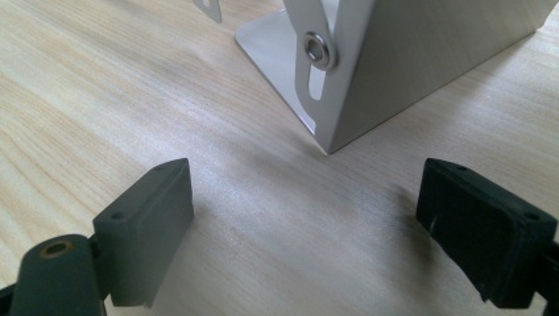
<question>What is the distance between the camera and the rack near (x=396, y=59)? Say it as you would aloud.</question>
<answer>Eighty-three millimetres.</answer>
<question>Checking: how far is the rack near (x=396, y=59) from the surface at (x=110, y=128)? Say it as you would aloud.</question>
<answer>One hundred fifteen millimetres.</answer>
<question>Could you figure out which of the surface at (x=182, y=66) and the surface at (x=489, y=237) is farther away?</question>
<answer>The surface at (x=182, y=66).</answer>
<question>From where the camera stands, is the surface at (x=311, y=289) or the surface at (x=110, y=128) closer?</question>
<answer>The surface at (x=311, y=289).</answer>
<question>Tell me the distance between the camera and the surface at (x=286, y=111). Say it as you would aloud.</question>
<answer>One hundred twenty-six millimetres.</answer>
<question>Is the surface at (x=411, y=242) in excess of 40 millimetres from the lens?</question>
<answer>Yep.</answer>
